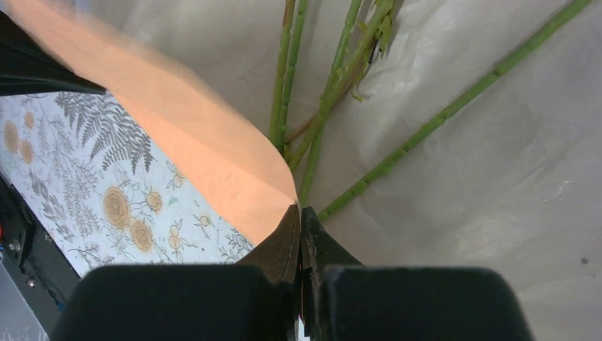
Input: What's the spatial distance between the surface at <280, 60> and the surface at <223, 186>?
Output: 8.8 cm.
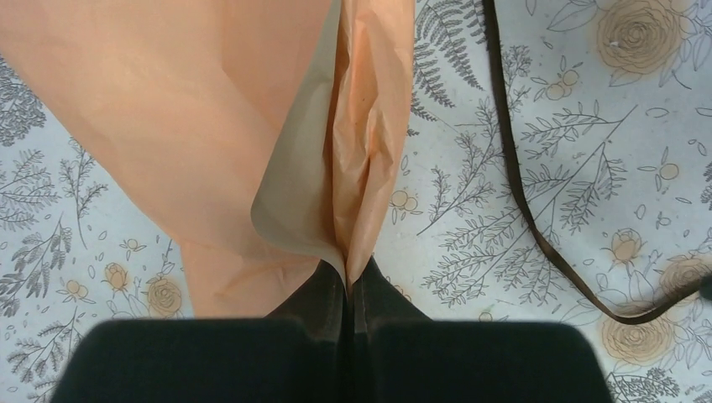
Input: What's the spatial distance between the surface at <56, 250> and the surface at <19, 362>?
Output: 10.5 cm.
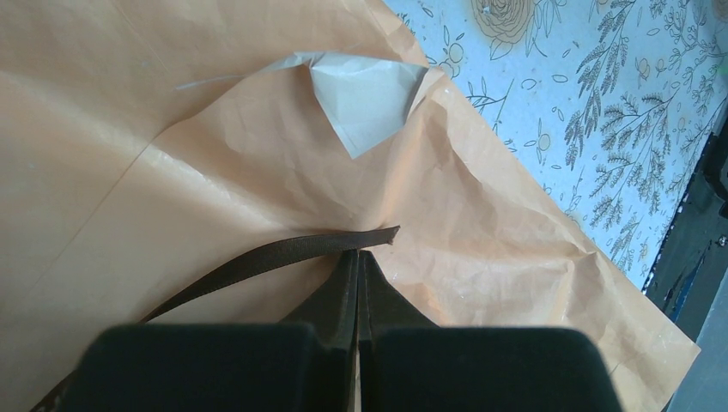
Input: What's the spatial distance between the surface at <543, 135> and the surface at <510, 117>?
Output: 2.8 cm.
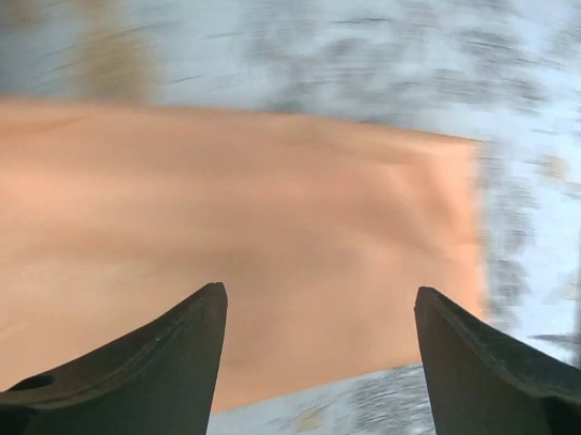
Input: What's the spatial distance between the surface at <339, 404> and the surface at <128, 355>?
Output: 18.8 cm.
